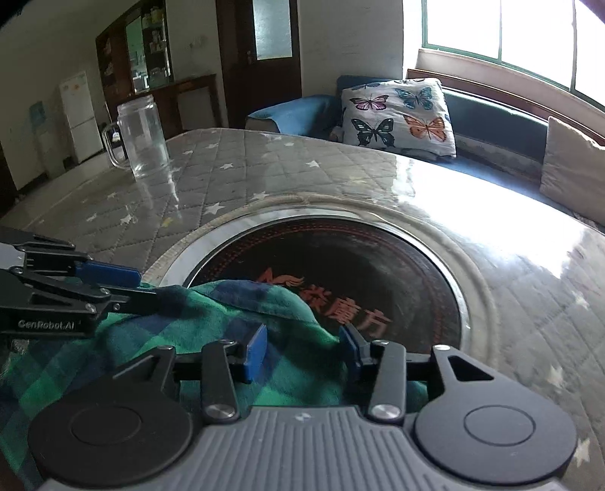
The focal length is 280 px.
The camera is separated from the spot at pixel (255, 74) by 2.2 meters.
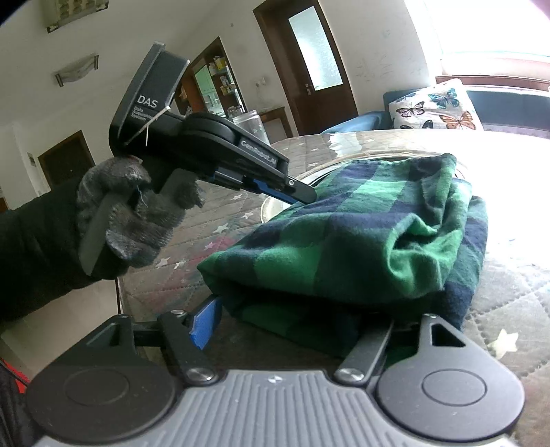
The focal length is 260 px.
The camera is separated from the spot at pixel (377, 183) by 0.2 meters.
